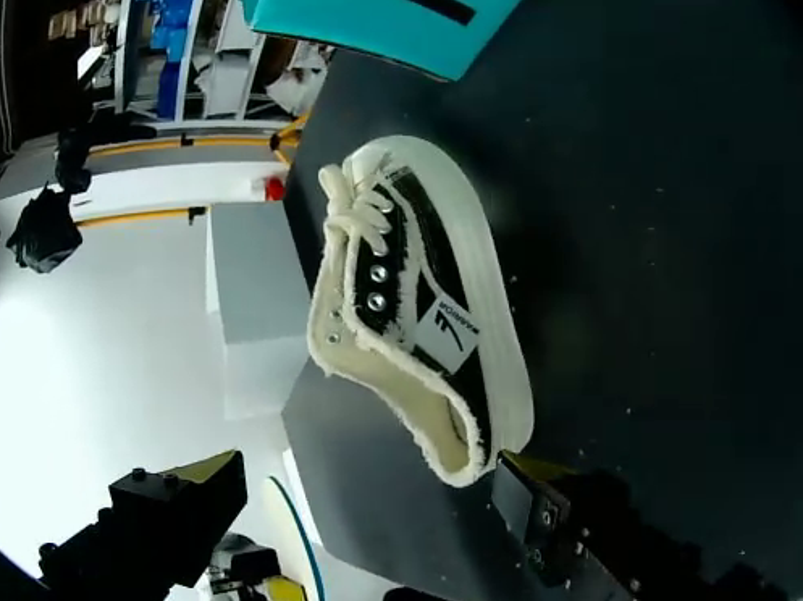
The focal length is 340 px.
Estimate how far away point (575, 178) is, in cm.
14.6
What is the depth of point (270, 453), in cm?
158.6
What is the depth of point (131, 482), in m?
0.07
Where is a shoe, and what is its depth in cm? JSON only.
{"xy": [411, 319], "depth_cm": 18.3}
